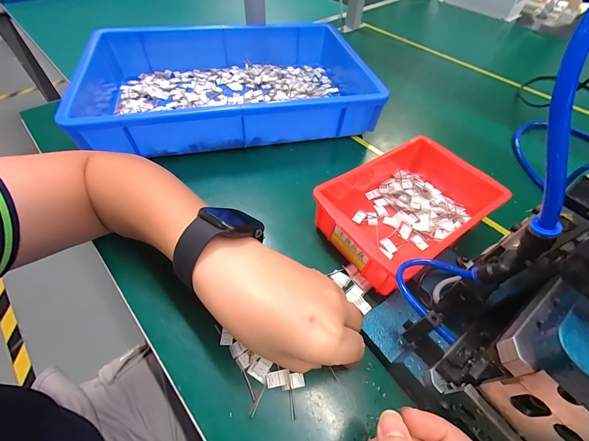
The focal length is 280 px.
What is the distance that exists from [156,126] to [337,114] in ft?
0.814

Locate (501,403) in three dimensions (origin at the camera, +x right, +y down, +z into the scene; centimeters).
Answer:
(11.8, 10.4, 15.7)

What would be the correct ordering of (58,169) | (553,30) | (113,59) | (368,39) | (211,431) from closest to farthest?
(211,431)
(58,169)
(113,59)
(368,39)
(553,30)

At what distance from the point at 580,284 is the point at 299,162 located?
34.8 centimetres

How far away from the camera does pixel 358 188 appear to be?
1.213 ft

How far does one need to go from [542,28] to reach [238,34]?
3.548ft

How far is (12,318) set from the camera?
0.905 metres

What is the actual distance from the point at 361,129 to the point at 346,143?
32 millimetres

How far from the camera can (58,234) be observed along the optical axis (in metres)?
0.284

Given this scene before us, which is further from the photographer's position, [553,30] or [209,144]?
[553,30]

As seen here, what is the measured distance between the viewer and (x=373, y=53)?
2.260 feet

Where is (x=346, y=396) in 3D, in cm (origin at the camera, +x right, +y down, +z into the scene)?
(4.5, 15.4, 24.0)

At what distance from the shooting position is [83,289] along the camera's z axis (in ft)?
3.037

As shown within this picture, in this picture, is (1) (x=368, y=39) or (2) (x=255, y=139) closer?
(2) (x=255, y=139)

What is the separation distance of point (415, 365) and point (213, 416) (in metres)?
0.172

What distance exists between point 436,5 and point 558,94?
1.183 metres

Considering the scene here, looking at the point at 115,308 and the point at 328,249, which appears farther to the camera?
the point at 115,308

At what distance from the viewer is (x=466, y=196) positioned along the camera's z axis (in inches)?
14.22

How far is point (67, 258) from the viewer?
895mm

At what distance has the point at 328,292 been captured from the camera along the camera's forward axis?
200 mm

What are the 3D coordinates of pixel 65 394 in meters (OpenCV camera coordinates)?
(-0.309, 0.236, 0.373)

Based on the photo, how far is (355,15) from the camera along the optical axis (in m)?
0.762

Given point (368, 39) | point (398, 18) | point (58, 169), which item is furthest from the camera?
point (398, 18)
